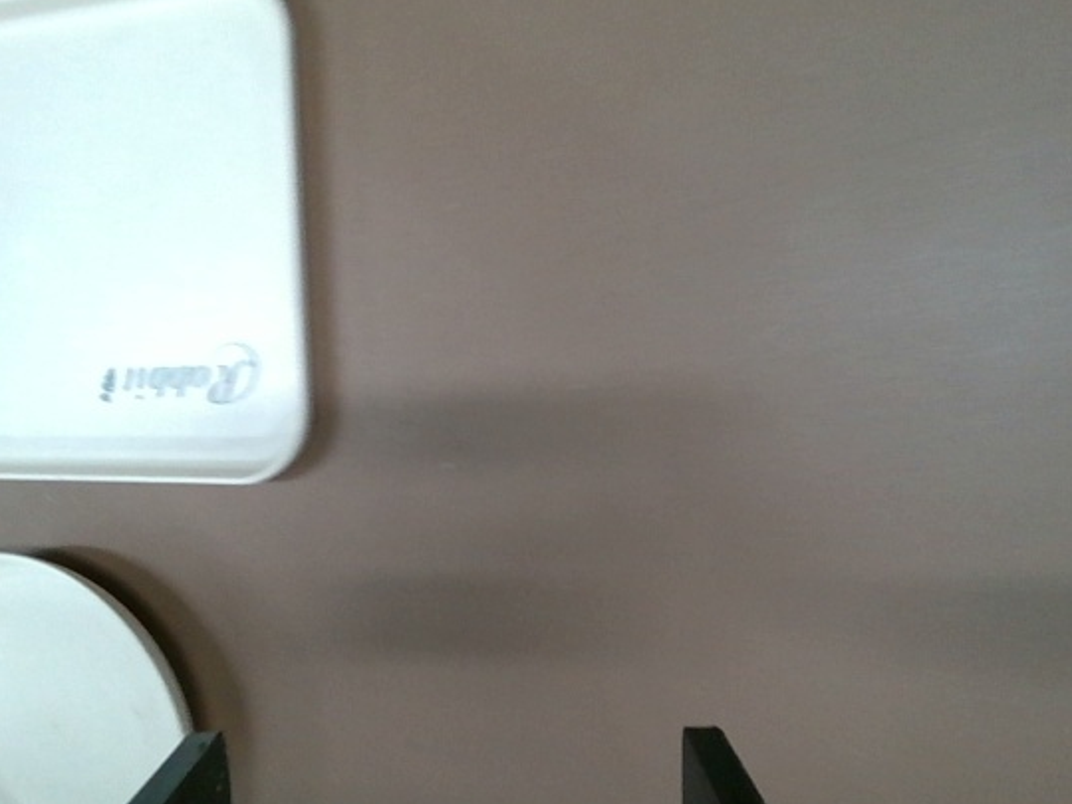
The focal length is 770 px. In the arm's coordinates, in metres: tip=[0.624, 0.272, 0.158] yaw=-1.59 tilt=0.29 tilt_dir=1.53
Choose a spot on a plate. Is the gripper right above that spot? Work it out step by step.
Plate: at (28, 707)
Where the gripper would land: (587, 570)
Gap right in the picture ≈ -0.291 m
Gap up in the picture ≈ -0.088 m
Picture right, in the arm's axes = (cos(yaw), sin(yaw)) = (cos(-1.59), sin(-1.59)) = (-0.019, -1.000)
Picture up, in the arm's axes = (-sin(yaw), cos(yaw)) = (1.000, -0.019)
Move = gap right · picture right + gap up · picture up = -0.291 · (-0.019, -1.000) + (-0.088) · (1.000, -0.019) = (-0.082, 0.293) m
Goal = tip + move = (0.624, 0.272) + (-0.082, 0.293) = (0.542, 0.565) m
Distance to move = √((-0.082)² + 0.293²) = 0.304 m
Lined up (within 0.02 m)? 0.304 ≥ 0.02, so no
